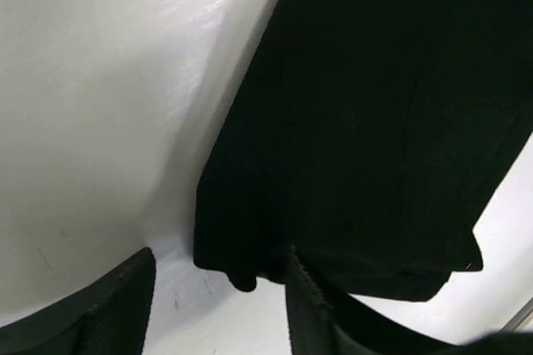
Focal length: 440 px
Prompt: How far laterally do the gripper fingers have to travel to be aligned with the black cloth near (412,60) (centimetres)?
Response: right 7.3 cm

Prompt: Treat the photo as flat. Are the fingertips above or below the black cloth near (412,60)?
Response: below

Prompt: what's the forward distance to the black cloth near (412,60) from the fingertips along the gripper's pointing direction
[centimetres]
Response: approx. 6.4 cm

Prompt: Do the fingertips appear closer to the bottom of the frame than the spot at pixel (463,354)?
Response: no

